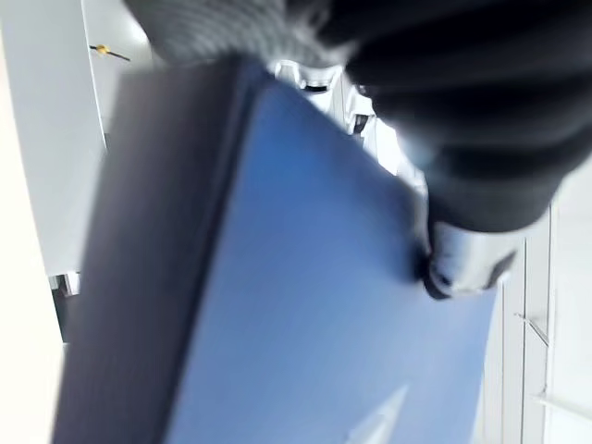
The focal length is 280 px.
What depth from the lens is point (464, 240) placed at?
0.061 metres

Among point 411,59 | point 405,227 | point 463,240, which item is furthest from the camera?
point 405,227

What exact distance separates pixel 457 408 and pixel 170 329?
0.452ft

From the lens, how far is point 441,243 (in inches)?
2.65

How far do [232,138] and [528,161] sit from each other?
0.046m

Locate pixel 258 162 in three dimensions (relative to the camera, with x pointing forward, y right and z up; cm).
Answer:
(4.8, -0.8, 1.2)

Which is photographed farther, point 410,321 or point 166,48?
point 410,321

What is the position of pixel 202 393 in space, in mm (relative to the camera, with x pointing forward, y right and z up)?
(46, -17, -27)

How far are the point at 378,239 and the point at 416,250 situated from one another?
0.020 metres

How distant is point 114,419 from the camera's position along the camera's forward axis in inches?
1.76

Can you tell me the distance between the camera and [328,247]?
0.062 meters

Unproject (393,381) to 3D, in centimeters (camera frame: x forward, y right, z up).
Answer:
(8.7, 2.8, -4.7)

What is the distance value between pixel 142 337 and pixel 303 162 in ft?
0.140

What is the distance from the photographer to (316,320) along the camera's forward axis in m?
0.062

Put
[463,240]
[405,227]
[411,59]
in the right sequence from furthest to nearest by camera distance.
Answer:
[405,227] > [463,240] > [411,59]

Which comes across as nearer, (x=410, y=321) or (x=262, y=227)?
(x=262, y=227)

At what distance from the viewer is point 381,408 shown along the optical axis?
83 millimetres

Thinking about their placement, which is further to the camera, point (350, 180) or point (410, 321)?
point (410, 321)

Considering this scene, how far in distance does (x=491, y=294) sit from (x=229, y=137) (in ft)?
0.472

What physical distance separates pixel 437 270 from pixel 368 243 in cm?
2.2

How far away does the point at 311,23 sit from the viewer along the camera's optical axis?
0.145 ft

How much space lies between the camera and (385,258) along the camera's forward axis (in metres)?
0.076

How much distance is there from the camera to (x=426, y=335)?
98mm
